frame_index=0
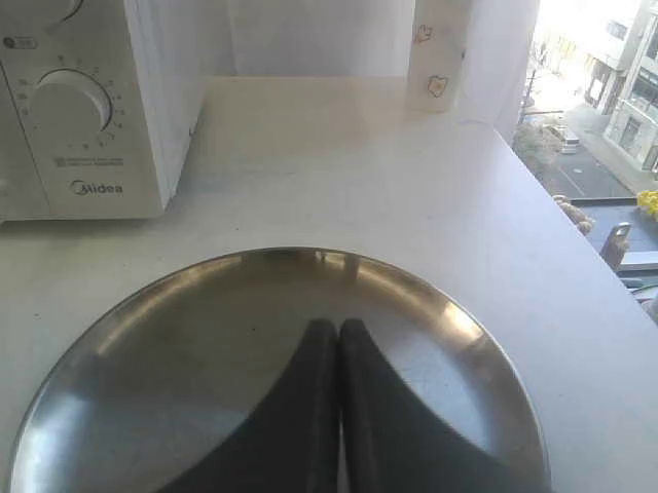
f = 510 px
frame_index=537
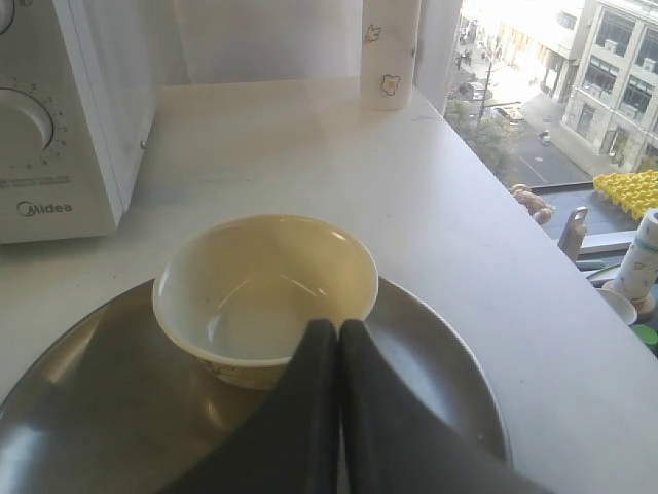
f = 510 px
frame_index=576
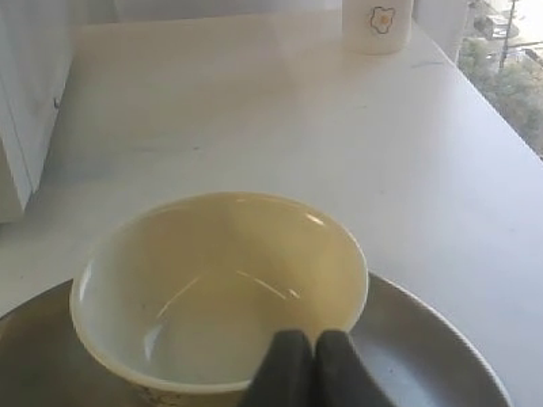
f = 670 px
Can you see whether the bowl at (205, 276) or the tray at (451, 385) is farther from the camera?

The bowl

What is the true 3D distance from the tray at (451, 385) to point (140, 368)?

14.4 cm

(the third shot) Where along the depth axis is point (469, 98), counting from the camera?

58.4 cm

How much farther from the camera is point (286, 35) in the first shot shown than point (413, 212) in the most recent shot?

30.2 cm

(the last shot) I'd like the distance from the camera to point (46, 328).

34.3 cm

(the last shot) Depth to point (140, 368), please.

31.6 cm

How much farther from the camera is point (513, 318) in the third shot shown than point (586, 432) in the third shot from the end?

7.0 cm

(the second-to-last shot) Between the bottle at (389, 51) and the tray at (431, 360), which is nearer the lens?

The tray

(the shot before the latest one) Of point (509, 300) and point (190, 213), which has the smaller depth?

Point (509, 300)

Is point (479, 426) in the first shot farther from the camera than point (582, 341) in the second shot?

No

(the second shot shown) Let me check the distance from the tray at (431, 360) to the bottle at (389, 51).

43.0 cm

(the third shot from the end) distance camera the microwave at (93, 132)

34.9 cm

